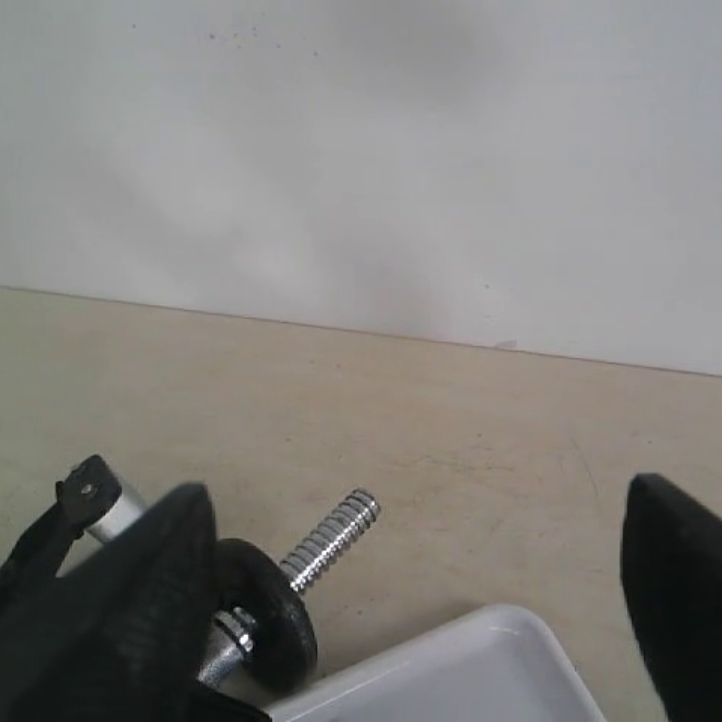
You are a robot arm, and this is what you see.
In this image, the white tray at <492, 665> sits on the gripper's right.
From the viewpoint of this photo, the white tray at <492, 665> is 0.431 metres away.
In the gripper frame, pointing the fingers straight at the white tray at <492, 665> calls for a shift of 0.042 metres right and 0.259 metres down.
